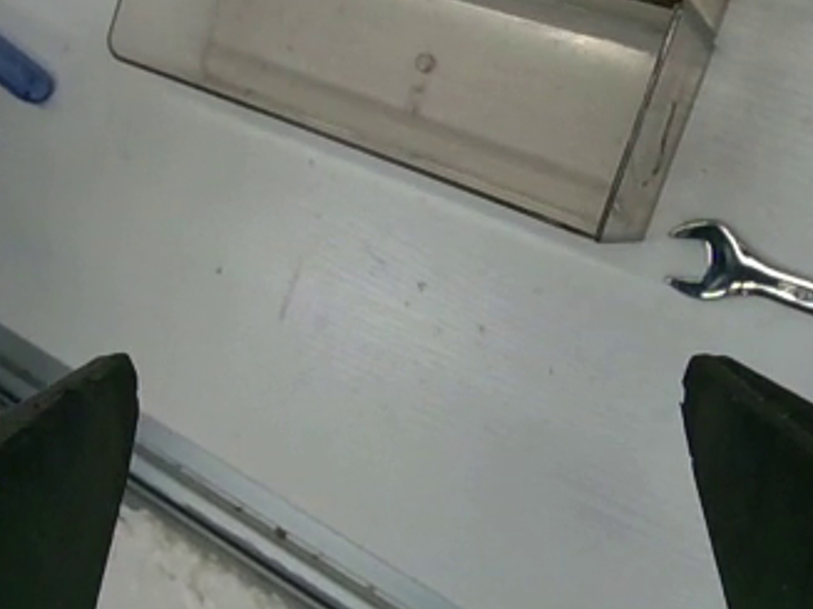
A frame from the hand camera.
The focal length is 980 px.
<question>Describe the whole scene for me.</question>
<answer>The camera looks down at a scuffed white surface with a clear, smoky bin at the top and the open end of a shiny wrench at the right. A rounded blue object pokes in at the upper left, and a metal rail runs diagonally across the lower left. Two dark gripper fingers come in from the lower left and right, with nothing between them but the surface.</answer>
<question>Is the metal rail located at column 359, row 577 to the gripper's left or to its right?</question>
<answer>left</answer>
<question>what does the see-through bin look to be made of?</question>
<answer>Clear, smoky-tinted plastic</answer>
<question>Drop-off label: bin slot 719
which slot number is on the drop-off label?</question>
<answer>Slot 719</answer>
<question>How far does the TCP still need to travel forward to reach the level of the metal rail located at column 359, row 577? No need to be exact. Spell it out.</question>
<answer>eighty-two millimetres</answer>
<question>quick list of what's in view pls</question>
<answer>A clear bin, an open-ended wrench, part of a blue object, a metal rail, a white surface and two dark gripper fingers.</answer>
